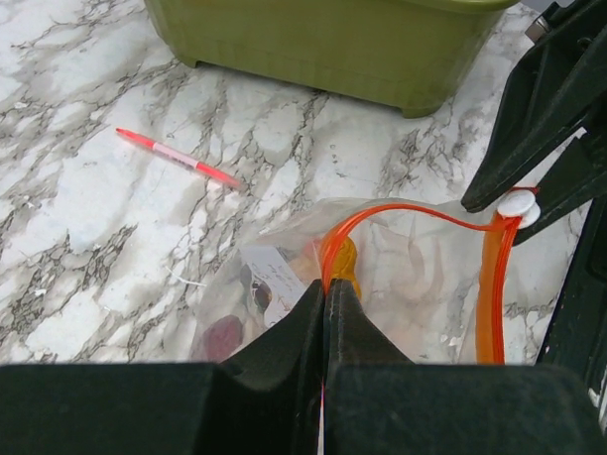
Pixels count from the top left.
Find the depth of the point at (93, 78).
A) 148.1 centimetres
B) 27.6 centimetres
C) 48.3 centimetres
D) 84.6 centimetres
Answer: C) 48.3 centimetres
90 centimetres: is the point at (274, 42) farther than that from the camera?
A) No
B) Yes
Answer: A) No
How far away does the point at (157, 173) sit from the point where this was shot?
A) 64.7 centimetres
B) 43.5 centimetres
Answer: B) 43.5 centimetres
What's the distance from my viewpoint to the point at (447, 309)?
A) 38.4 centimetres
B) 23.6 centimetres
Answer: A) 38.4 centimetres
